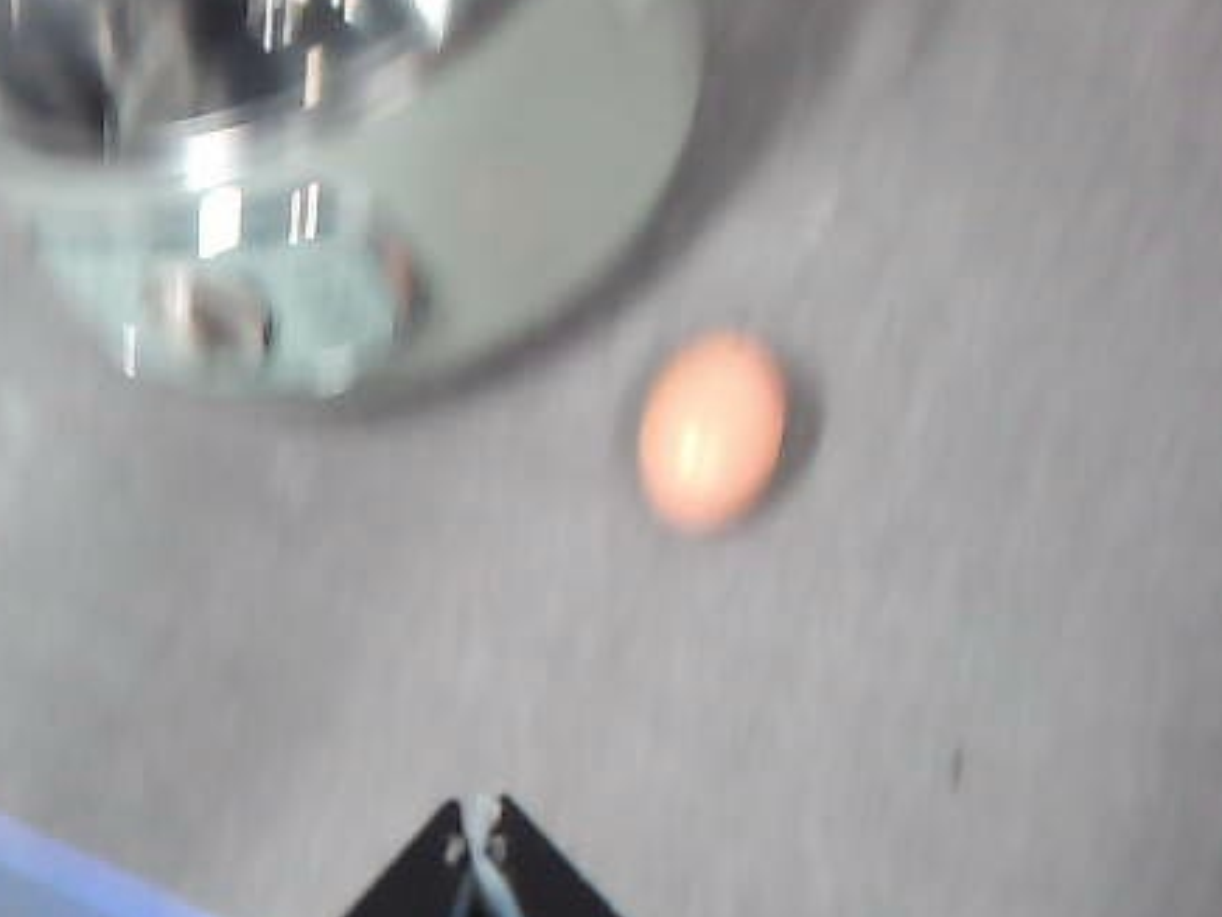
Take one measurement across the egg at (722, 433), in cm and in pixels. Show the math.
Actual size ≈ 4.4 cm
Edges: (639, 422), (783, 442)
Size in pixels = √((783 − 639)² + (442 − 422)²) = 145 px
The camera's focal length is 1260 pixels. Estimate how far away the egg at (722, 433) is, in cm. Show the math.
Distance = focal length × actual size ÷ size in pixels = 1260 × 4.4 ÷ 145 = 38.2 cm
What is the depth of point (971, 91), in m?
0.440
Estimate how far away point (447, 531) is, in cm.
42.8
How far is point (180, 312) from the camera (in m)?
0.374
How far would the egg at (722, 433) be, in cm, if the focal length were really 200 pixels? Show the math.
Distance = focal length × actual size ÷ size in pixels = 200 × 4.4 ÷ 145 = 6.1 cm
